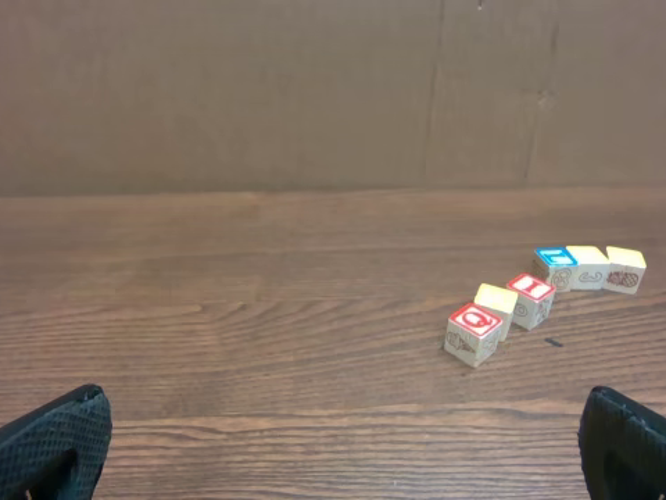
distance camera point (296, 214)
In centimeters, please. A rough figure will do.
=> 56 cm.
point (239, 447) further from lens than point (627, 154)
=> No.
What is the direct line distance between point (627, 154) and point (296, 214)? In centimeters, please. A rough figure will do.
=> 47 cm.
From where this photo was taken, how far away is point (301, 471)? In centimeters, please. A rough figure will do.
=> 26 cm.
